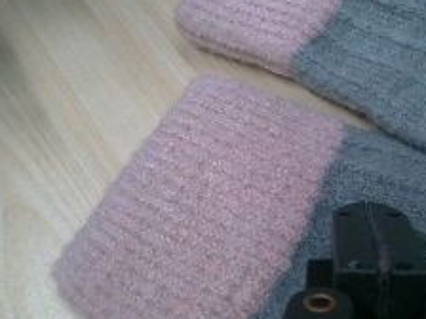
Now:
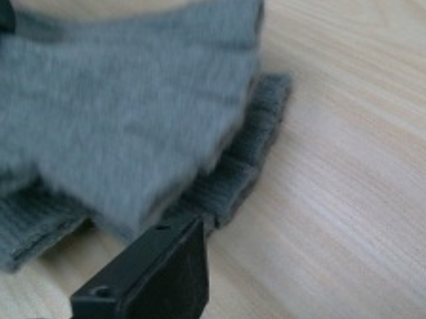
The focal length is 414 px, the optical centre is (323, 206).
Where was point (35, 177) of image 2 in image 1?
moved
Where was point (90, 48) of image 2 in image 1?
moved
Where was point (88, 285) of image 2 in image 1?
on the gripper
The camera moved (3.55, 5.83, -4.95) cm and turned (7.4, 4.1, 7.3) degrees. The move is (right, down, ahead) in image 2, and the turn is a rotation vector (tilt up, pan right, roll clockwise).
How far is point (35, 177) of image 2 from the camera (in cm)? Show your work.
In image 1: it moved, so can't triangulate
Depth ~ 11.3 cm
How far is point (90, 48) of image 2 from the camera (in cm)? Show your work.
In image 1: it moved, so can't triangulate
Depth ~ 13.5 cm
